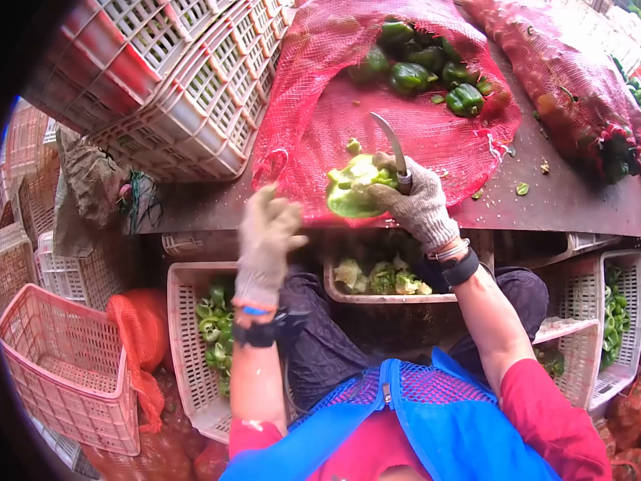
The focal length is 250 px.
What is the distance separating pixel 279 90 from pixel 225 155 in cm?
17.4

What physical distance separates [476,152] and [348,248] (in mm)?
349

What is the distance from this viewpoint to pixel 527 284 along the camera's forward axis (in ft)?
0.908

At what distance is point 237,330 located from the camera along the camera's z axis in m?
0.266

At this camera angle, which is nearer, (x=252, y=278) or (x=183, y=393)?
(x=252, y=278)

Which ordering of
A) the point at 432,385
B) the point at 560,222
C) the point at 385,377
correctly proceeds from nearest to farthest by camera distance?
the point at 432,385 < the point at 385,377 < the point at 560,222

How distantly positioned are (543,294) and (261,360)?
42.4cm

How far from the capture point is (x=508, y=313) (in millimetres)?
235

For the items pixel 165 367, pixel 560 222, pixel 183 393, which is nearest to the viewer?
pixel 560 222

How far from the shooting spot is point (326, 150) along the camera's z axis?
0.473m

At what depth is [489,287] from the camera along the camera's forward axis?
0.828 feet

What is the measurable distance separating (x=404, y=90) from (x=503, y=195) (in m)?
0.314

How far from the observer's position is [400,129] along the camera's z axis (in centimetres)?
43.3

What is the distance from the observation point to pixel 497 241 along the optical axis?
0.649 m

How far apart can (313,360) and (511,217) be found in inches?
17.52

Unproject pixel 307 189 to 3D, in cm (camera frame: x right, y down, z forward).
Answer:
(-2.5, -9.5, 45.3)

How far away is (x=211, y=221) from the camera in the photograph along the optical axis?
0.499m

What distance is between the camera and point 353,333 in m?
0.757

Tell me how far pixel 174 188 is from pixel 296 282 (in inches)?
16.88

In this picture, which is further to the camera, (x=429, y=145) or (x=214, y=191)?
(x=214, y=191)

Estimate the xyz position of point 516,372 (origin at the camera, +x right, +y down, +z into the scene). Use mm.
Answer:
(208, 148, 177)

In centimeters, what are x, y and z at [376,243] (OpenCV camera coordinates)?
(11.8, 0.7, 51.8)

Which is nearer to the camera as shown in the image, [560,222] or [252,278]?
[252,278]
